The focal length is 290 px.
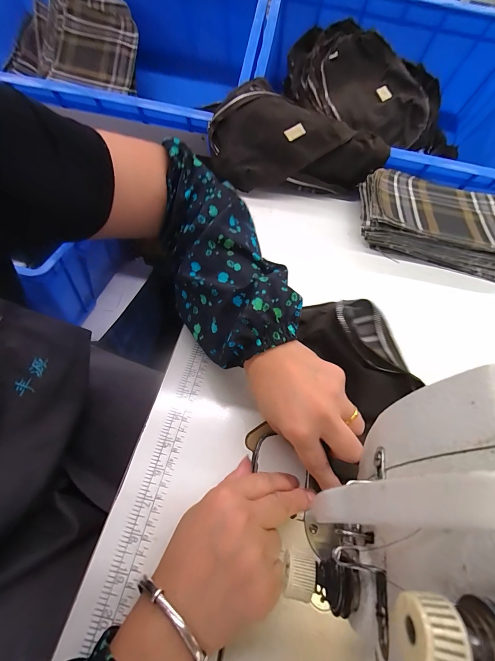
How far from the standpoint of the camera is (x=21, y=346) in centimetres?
26.6

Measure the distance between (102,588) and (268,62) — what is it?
81.6 cm

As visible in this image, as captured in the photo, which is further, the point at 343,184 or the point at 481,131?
the point at 481,131

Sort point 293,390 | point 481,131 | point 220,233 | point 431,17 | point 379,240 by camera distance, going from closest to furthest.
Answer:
point 293,390 < point 220,233 < point 379,240 < point 431,17 < point 481,131

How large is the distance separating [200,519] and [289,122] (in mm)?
553

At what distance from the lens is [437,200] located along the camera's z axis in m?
0.49

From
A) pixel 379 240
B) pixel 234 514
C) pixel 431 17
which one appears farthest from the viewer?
pixel 431 17

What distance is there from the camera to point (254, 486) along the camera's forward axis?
0.727 feet

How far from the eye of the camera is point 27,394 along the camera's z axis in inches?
11.05

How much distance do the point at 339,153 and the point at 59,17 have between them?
0.63 m

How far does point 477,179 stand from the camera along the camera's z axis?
1.688 feet

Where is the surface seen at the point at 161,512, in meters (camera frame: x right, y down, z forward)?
(-0.074, 0.157, 0.243)

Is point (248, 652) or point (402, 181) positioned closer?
point (248, 652)

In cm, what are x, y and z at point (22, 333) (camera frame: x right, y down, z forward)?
(-20.5, 0.3, 26.4)

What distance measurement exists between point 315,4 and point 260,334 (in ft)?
2.37

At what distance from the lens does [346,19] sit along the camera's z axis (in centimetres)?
59.5

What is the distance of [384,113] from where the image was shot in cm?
54.1

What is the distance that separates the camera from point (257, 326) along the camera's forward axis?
0.828ft

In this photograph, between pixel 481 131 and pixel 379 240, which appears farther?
pixel 481 131

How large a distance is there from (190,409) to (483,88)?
923mm

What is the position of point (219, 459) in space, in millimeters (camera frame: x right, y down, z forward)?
(-27, 125, 272)

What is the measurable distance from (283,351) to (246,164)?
0.38 m

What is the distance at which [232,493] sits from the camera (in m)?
0.20
